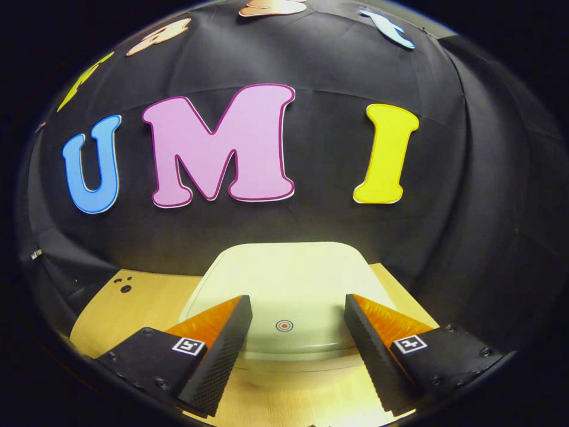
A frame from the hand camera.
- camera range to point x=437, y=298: 0.519 m.
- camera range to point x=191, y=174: 0.384 m.
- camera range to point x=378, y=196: 0.455 m.
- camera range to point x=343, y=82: 0.307 m.
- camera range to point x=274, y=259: 0.248 m.
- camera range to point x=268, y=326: 0.129 m.
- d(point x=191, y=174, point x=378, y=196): 0.462 m.
